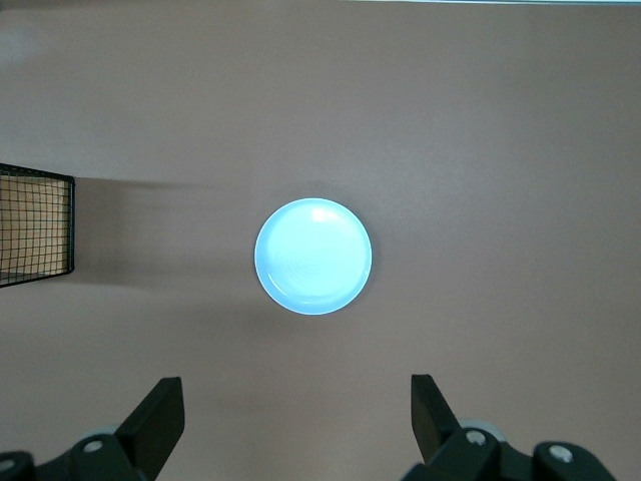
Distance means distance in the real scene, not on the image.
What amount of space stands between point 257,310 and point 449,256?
12.69 inches

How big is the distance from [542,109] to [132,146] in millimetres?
657

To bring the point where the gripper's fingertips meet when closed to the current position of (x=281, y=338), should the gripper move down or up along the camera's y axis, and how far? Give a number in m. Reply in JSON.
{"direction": "down", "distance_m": 0.098}

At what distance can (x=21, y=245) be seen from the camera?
546 mm

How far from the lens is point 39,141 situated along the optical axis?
0.627 metres

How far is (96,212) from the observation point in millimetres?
632

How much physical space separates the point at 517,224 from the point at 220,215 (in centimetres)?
47.7

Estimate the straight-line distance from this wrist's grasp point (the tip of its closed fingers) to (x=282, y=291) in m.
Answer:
0.468

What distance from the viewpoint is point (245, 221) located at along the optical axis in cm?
62.8

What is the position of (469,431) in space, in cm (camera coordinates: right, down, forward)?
(4.1, 5.3, 10.8)

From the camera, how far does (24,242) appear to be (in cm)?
54.9

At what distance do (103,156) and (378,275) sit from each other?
48.6 centimetres

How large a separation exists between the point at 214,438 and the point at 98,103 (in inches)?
23.00

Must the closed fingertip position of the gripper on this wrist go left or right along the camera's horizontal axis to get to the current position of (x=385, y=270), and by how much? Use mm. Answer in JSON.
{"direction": "right", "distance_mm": 111}

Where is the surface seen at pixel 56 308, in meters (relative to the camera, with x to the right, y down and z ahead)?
(-0.446, 0.110, 0.642)

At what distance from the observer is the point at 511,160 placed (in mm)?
612

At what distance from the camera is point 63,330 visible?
2.113 feet

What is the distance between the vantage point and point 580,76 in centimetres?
60.2

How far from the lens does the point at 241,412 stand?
64.5 centimetres

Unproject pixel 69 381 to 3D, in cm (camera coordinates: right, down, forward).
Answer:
(-42.8, 23.5, 64.8)

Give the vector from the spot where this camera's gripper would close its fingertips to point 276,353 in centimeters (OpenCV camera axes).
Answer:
(-6.5, 12.3, 47.5)

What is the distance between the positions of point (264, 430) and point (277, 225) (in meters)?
0.343
